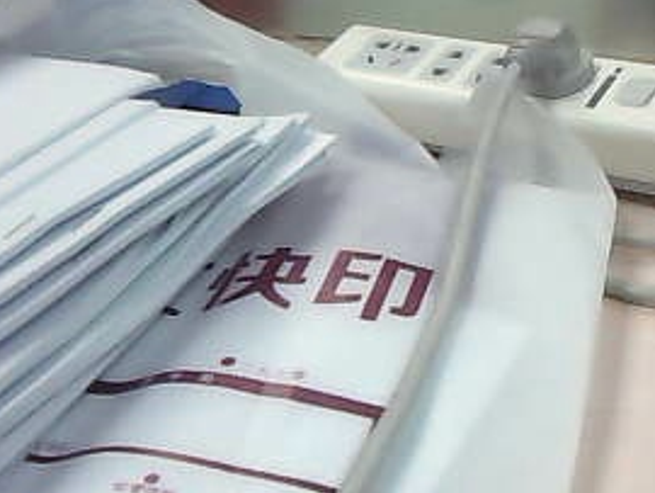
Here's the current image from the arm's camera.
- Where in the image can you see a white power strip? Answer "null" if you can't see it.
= (527, 100)
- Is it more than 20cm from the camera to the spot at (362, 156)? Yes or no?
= Yes.
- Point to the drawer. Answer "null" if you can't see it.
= null
